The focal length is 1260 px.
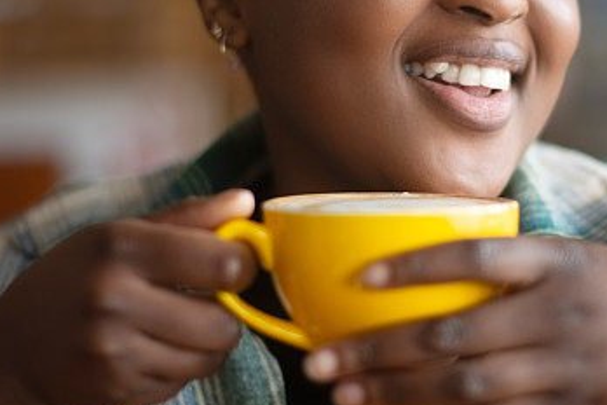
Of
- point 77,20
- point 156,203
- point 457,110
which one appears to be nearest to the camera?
point 457,110

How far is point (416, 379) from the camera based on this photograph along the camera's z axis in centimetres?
66

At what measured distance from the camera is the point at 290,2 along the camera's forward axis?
40.0 inches

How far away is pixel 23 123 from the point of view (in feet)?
12.1

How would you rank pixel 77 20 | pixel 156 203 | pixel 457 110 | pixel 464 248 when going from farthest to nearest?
pixel 77 20 > pixel 156 203 > pixel 457 110 > pixel 464 248

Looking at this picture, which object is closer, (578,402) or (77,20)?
(578,402)

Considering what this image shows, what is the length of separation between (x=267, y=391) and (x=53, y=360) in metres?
0.32

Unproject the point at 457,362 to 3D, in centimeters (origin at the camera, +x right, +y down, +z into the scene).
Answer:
(8, 8, 66)

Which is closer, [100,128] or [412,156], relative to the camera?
[412,156]

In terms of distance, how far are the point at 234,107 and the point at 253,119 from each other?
325 centimetres

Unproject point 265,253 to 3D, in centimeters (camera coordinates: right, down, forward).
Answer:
(-2, 3, 71)

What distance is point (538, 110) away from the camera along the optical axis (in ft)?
3.29

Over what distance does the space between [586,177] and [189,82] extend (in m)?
2.79

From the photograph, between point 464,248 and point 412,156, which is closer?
point 464,248

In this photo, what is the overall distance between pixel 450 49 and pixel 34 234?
1.54 ft

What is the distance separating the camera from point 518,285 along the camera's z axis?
665 millimetres

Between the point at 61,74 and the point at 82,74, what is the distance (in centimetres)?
6

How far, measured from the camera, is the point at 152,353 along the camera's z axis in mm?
723

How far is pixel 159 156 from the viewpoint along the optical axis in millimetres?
3691

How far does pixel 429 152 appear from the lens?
96 cm

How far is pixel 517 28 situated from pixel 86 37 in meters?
2.70

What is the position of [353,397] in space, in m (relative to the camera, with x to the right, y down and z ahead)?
(0.03, 0.10, 0.67)

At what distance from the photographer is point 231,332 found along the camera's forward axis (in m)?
0.72
